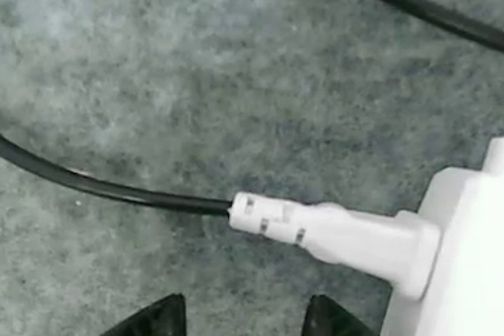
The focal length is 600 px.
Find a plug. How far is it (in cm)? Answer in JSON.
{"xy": [346, 231], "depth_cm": 11.6}
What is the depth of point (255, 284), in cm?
13.6
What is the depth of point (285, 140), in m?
0.128
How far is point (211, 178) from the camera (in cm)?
13.0
